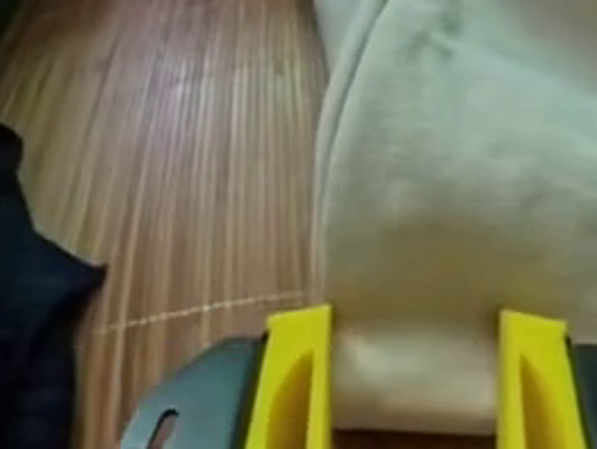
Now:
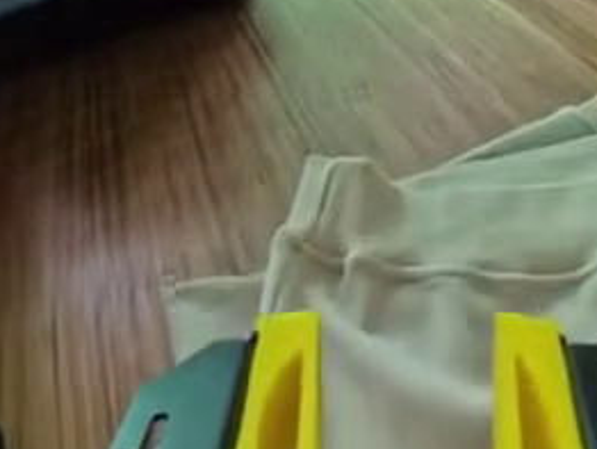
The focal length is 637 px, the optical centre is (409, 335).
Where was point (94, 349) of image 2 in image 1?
[135, 75]
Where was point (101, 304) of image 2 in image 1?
[169, 38]
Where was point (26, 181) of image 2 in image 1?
out of view
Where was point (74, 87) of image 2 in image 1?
out of view
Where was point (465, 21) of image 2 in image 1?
out of view
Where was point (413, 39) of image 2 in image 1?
out of view
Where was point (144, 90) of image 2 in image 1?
out of view
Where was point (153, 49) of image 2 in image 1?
out of view
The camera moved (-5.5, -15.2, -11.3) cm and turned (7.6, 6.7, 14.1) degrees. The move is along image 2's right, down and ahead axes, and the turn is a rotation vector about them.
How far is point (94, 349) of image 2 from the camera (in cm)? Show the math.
In image 1: (135, 75)
Lens distortion: too large to triangulate
Depth by eye ~ 83.8 cm
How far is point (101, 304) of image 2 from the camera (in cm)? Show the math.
In image 1: (169, 38)
Lens distortion: too large to triangulate
Depth by eye ~ 88.8 cm
